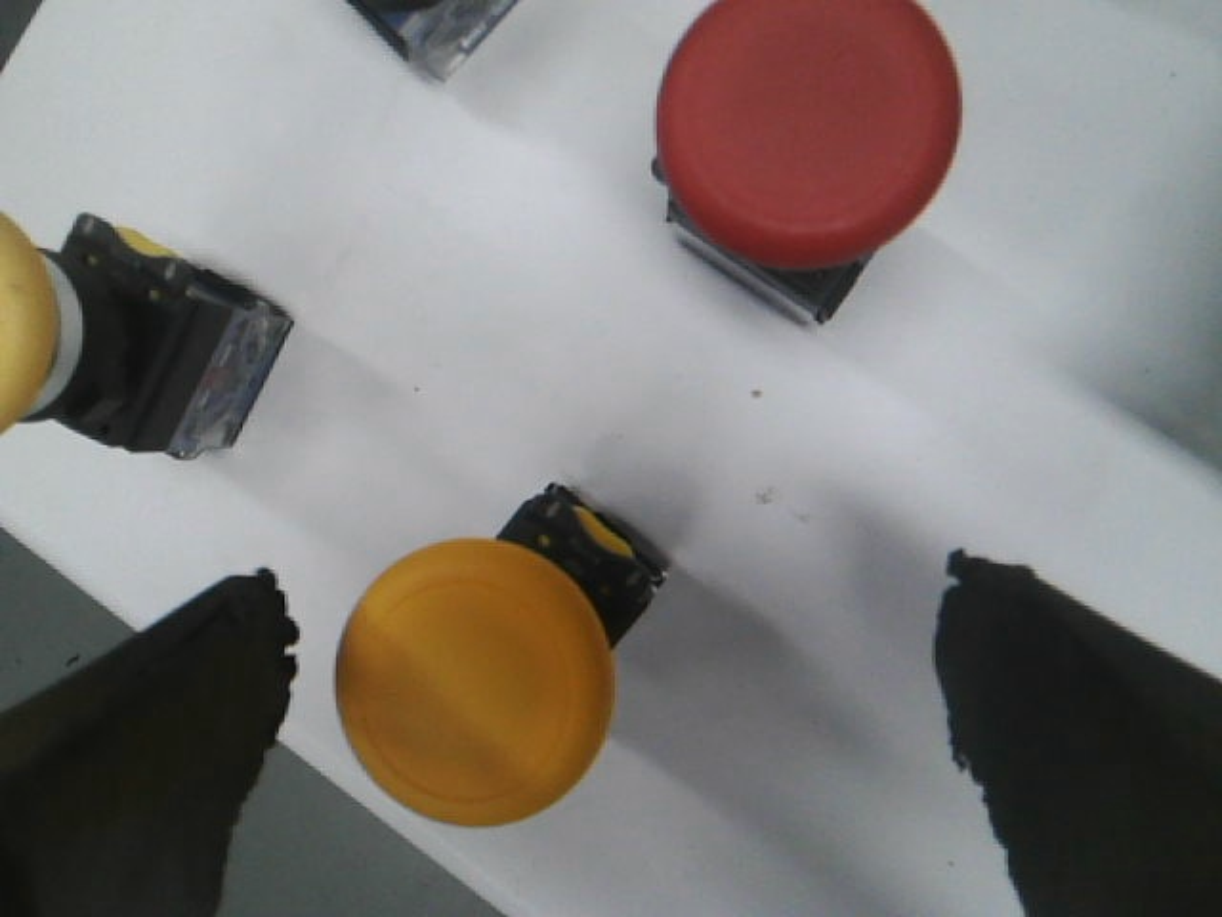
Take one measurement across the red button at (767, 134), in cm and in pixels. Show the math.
Real size: about 3.8 cm
Edge pixels: (657, 134), (957, 134)
Apparent size = 957 - 657 = 300 px
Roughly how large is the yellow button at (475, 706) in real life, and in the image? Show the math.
Real size: about 3.7 cm
Edge pixels: (475, 539), (475, 824)
Apparent size = 824 - 539 = 285 px
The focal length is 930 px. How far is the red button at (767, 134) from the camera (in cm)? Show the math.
Depth = focal length * real size / apparent size = 930 * 3.8 / 300 = 11.8 cm
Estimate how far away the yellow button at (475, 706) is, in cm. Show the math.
Depth = focal length * real size / apparent size = 930 * 3.7 / 285 = 12.1 cm
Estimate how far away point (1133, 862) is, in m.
0.072
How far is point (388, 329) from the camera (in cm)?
20.4
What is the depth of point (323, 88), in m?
0.206
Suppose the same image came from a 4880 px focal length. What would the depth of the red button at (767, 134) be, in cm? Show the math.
Depth = focal length * real size / apparent size = 4880 * 3.8 / 300 = 61.8 cm
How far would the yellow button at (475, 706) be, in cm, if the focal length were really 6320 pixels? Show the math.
Depth = focal length * real size / apparent size = 6320 * 3.7 / 285 = 82.0 cm
